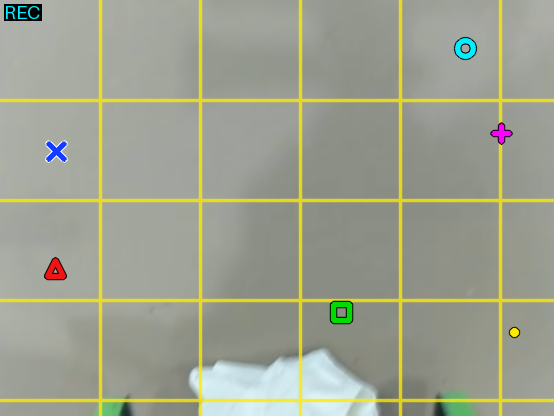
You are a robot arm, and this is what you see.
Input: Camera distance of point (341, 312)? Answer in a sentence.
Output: Measured from the camera, point (341, 312) is 14.5 centimeters away.
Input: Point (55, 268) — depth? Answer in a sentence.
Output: Point (55, 268) is at a depth of 15.6 centimeters.
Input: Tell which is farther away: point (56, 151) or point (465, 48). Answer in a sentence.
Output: Of point (56, 151) and point (465, 48), the one with the larger depth is point (56, 151).
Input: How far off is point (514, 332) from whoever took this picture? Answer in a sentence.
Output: The range from the camera to point (514, 332) is 13.8 centimeters.
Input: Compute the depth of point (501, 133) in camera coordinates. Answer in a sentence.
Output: Seen from the camera, point (501, 133) lies at a depth of 12.7 centimeters.
